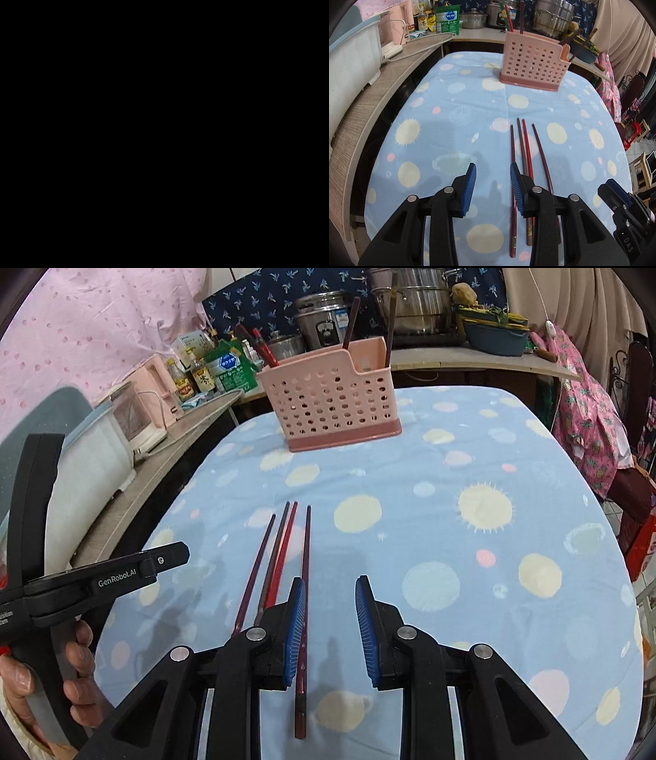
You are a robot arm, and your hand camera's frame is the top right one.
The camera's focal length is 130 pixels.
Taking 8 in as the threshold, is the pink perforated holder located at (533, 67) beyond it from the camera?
Yes
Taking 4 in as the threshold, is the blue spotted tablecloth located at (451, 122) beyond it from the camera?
Yes
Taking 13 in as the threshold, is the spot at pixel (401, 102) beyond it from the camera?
Yes
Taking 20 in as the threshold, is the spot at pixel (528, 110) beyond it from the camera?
No
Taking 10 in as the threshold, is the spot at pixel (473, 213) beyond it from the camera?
No
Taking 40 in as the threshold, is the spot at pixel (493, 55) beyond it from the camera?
No
